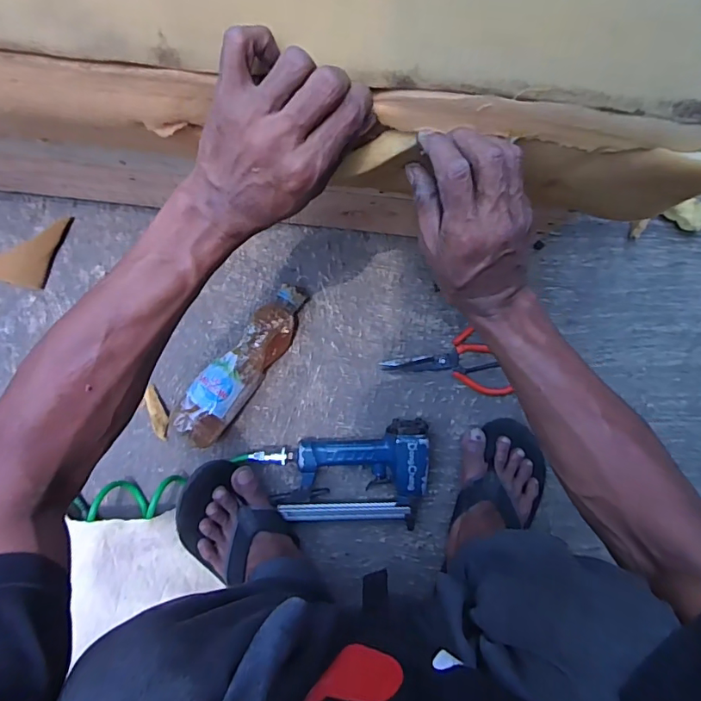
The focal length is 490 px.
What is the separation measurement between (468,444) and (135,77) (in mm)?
545

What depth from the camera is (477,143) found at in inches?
13.12

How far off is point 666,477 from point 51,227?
0.706 m

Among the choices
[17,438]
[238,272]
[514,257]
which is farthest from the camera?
[238,272]

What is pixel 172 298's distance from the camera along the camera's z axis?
0.334 m

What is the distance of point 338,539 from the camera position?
65.4cm

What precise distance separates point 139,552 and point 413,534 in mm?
354

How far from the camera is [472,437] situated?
25.90 inches

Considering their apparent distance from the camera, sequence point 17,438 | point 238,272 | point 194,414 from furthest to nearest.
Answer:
1. point 238,272
2. point 194,414
3. point 17,438

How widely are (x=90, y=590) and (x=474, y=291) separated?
545 millimetres

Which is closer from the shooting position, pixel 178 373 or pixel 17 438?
pixel 17 438

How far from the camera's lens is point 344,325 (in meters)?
0.664

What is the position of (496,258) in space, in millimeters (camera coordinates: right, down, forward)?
(107, -67, 354)

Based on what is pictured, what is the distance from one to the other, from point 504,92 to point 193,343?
0.475 metres

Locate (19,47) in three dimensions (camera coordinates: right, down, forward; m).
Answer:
(-0.213, -0.195, 0.312)

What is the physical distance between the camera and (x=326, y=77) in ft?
0.924

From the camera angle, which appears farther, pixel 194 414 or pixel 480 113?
pixel 194 414

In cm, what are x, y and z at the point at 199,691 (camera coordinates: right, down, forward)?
(-7.3, 16.6, 23.6)

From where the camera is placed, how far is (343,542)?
65.5cm

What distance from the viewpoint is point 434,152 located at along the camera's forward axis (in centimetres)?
33.3

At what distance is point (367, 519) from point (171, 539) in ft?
0.814

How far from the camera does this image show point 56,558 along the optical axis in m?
0.288

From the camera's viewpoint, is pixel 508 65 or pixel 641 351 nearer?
pixel 508 65
